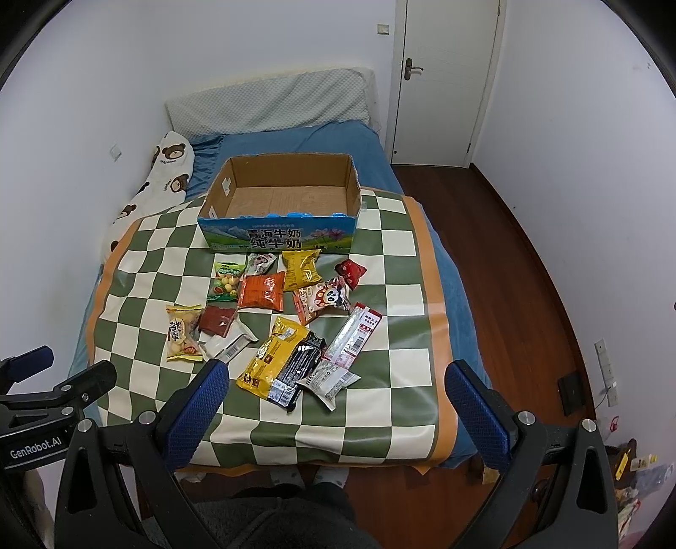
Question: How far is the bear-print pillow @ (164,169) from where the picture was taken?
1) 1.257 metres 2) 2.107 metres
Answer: 1)

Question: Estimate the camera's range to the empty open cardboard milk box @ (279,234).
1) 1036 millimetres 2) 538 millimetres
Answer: 2)

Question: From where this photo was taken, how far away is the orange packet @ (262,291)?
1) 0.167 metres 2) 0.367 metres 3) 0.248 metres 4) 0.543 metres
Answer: 4)

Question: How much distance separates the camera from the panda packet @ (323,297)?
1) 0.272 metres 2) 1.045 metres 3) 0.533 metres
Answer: 3)

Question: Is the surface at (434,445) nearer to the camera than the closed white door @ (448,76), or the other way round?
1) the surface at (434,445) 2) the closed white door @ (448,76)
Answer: 1)

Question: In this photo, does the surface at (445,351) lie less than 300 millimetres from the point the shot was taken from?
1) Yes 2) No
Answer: 2)

